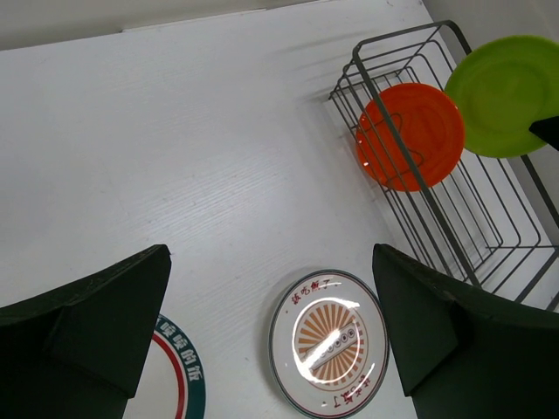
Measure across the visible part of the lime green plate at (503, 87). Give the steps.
Actual size ≈ 14.6 cm
Edge pixels: (501, 39), (501, 157)
Size in the image = 157 − 39 = 118 px
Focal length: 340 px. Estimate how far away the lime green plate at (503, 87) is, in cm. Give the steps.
Depth = focal length × actual size / size in the image = 340 × 14.6 / 118 = 42.1 cm
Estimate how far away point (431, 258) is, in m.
0.532
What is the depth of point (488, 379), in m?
0.067
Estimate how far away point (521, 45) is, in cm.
41.0
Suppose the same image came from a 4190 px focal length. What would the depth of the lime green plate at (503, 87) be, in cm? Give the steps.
Depth = focal length × actual size / size in the image = 4190 × 14.6 / 118 = 518.4 cm
